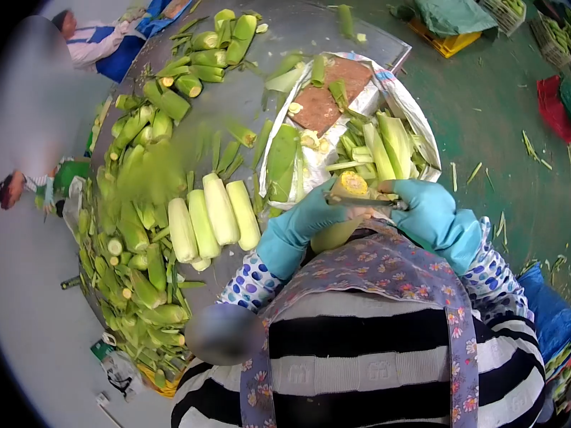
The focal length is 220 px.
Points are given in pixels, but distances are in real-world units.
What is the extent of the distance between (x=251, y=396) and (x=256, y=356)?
42mm

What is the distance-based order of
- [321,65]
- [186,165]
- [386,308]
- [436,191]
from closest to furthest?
[386,308] → [436,191] → [321,65] → [186,165]

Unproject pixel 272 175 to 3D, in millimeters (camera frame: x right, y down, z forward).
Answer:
(-32, -91, 520)

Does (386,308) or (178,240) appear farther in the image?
(178,240)

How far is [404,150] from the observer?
1.649 feet

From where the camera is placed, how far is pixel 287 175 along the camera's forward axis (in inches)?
20.78

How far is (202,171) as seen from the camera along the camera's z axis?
2.173 feet

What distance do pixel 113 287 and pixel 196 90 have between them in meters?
1.110

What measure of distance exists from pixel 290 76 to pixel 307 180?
294mm

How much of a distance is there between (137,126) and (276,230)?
26.80 inches

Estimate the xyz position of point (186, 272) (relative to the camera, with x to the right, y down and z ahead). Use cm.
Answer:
(-36.5, 21.2, 72.8)

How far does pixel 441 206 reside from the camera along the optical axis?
25.1 centimetres

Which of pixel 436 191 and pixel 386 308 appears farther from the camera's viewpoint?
pixel 436 191

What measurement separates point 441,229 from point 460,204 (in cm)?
133.0

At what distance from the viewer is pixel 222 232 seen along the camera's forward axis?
1.722ft

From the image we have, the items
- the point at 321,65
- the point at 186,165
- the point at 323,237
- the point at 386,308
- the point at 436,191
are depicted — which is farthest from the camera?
the point at 186,165

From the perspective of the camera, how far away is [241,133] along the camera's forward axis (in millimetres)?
590

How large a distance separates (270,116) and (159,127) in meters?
0.427

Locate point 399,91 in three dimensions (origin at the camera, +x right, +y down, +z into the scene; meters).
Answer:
(0.292, -0.326, 0.455)

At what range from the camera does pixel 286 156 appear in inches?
20.21

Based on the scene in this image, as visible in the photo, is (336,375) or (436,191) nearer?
(336,375)

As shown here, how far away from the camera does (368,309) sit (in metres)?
0.163

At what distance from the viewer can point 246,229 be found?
1.871ft
